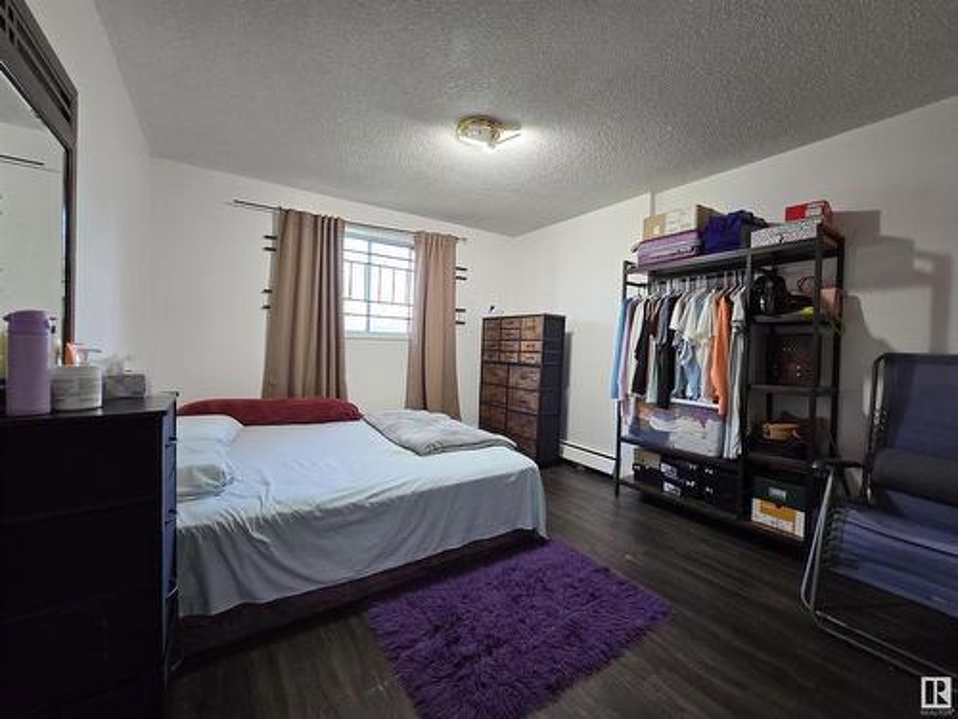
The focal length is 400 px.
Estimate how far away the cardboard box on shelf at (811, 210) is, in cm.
229.1
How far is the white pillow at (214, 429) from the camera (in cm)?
228.7
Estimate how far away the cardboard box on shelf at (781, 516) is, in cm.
230.0
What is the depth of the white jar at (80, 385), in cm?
97.4
